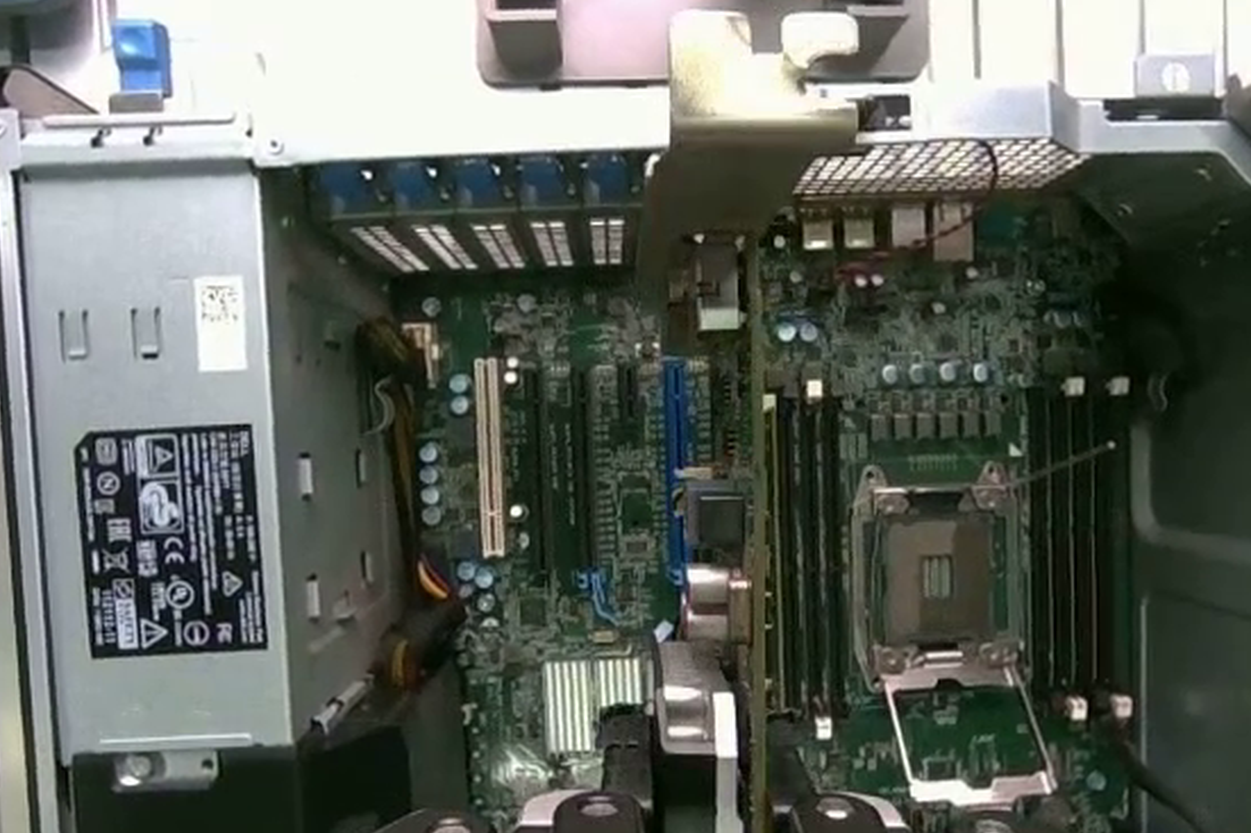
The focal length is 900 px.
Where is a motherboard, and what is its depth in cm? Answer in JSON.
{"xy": [943, 402], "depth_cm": 40.2}
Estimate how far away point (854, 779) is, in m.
0.407
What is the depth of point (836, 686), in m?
0.403
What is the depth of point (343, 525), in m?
0.316
